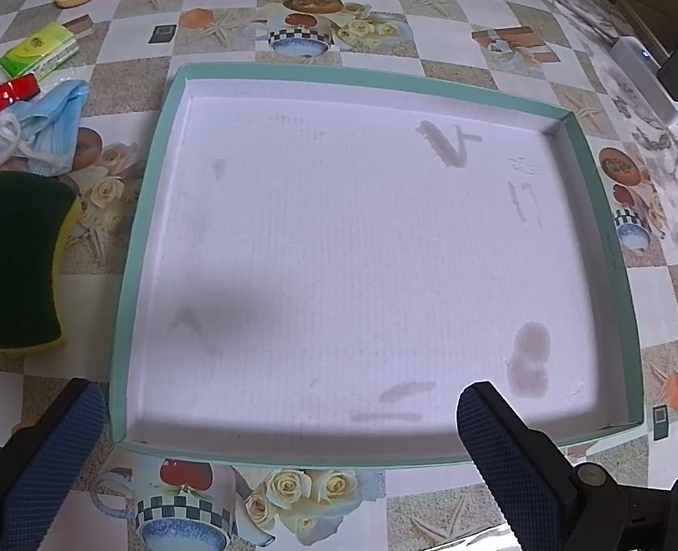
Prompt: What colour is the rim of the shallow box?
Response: Teal green

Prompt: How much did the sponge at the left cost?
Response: I can't tell the sponge's price from what I see.

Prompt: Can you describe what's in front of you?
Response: A shallow, empty box with a pale, stained inside sits on a surface patterned with squares, roses, cups and starfish. A sponge, some light blue material and a few small colourful items lie to the left. My two gripper fingers show at the bottom corners.

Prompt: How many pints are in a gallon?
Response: Eight pints

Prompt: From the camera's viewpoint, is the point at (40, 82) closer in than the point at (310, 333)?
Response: no

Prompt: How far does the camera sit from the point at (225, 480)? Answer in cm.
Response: roughly 18.7 centimetres

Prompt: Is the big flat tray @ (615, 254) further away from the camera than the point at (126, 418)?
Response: yes

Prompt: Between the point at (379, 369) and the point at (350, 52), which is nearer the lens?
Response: the point at (379, 369)

